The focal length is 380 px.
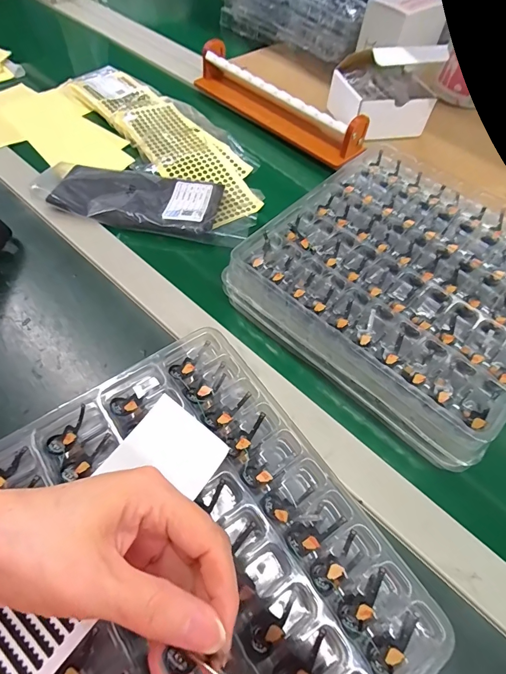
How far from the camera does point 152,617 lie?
152mm

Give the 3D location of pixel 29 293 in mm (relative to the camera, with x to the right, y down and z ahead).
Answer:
(-223, -43, 380)

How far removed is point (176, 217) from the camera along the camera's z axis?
43.1 centimetres

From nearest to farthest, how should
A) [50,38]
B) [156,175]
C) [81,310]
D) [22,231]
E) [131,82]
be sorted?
[81,310]
[22,231]
[156,175]
[131,82]
[50,38]

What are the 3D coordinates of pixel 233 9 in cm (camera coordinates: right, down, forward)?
(-3.9, -65.6, 76.4)

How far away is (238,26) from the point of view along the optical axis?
2.558 feet

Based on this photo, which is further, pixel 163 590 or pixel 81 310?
pixel 81 310

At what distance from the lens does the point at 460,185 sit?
1.320 ft

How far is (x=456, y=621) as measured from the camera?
256 mm

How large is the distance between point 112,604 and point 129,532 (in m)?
0.03

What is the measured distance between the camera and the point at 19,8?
31.90 inches

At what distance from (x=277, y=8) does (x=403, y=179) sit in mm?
557

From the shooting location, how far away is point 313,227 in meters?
0.38

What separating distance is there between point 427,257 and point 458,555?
24.9 centimetres

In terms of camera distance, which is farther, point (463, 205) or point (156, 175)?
point (156, 175)

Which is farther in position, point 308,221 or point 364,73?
point 364,73

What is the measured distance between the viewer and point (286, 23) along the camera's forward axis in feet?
2.33

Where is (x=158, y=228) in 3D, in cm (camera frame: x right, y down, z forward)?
(-10.7, -12.3, 43.2)

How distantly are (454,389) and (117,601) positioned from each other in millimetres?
256

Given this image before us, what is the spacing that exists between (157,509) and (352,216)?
326 mm

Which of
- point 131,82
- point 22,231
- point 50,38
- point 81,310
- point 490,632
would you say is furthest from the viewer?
point 50,38

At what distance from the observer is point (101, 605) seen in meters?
0.15

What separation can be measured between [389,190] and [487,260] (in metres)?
0.12
